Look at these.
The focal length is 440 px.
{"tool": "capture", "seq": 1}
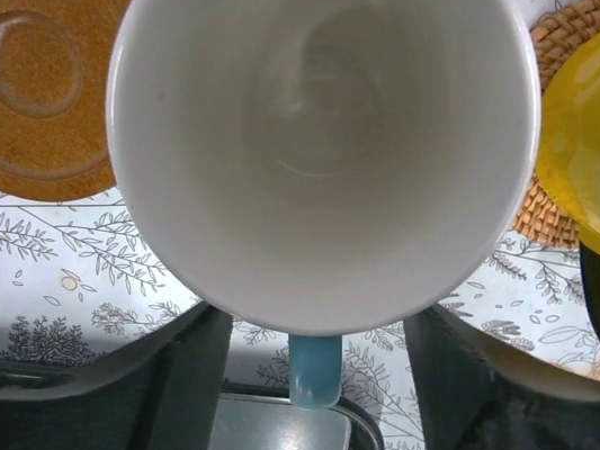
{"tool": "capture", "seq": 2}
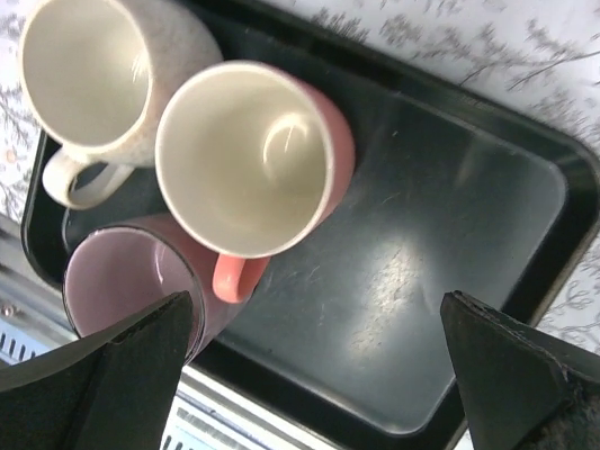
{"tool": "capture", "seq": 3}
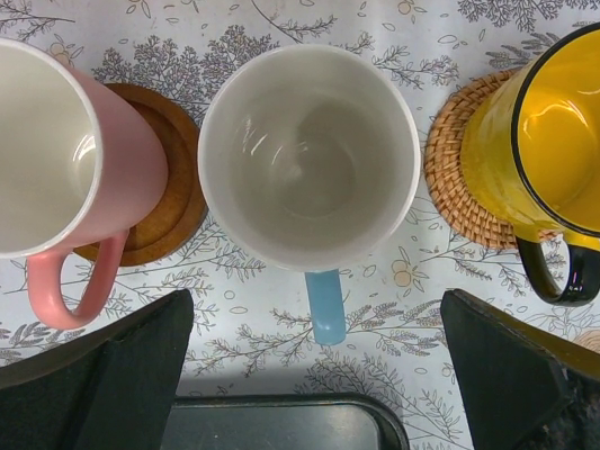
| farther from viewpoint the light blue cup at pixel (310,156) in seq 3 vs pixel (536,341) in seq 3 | The light blue cup at pixel (310,156) in seq 3. |
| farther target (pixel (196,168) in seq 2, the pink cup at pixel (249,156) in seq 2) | The pink cup at pixel (249,156) in seq 2. |
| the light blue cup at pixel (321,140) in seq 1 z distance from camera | 0.18 meters. |
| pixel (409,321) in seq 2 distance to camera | 0.29 meters. |
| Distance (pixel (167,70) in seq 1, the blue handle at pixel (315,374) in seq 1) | 0.08 meters. |
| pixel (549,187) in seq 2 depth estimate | 0.25 meters. |
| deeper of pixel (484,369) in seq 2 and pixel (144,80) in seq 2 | Pixel (144,80) in seq 2. |
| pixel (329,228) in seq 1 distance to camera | 0.13 meters. |
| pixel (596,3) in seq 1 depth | 0.17 meters. |
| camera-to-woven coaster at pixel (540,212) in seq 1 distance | 0.19 meters. |
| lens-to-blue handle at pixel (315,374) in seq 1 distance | 0.11 meters. |
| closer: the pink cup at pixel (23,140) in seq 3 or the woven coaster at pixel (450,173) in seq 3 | The pink cup. |
